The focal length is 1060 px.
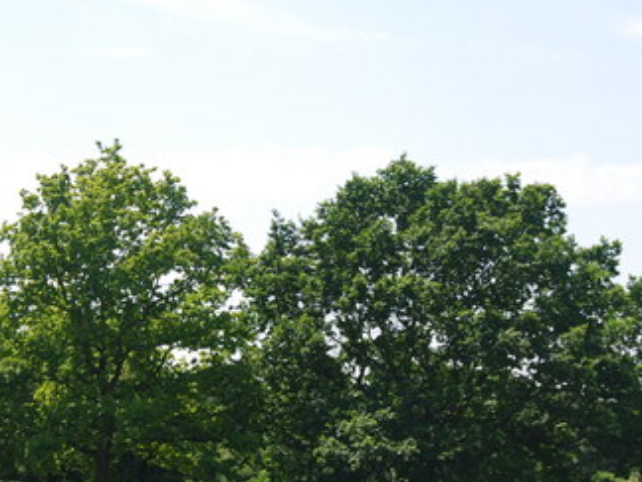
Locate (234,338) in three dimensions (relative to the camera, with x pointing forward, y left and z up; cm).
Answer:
(4362, 357, -402)

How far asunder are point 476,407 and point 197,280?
43.5 ft

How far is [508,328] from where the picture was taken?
3827 cm

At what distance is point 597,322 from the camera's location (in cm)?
3999

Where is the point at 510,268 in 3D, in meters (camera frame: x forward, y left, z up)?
(39.41, -7.04, -1.04)

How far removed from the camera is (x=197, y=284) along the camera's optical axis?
4534cm

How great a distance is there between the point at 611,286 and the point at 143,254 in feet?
61.9

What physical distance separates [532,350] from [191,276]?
15264mm

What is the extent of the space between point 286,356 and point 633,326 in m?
13.4

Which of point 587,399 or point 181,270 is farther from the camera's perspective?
point 181,270

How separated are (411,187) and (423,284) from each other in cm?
605

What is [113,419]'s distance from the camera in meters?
41.7

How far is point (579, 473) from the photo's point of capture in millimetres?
39389

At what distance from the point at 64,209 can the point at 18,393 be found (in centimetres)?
788

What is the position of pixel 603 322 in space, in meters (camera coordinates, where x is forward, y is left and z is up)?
(40.08, -10.71, -3.09)

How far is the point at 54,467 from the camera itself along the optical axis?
142 ft

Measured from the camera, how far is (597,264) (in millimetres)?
40909

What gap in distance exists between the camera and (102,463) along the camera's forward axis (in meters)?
44.2

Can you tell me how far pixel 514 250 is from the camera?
130 ft
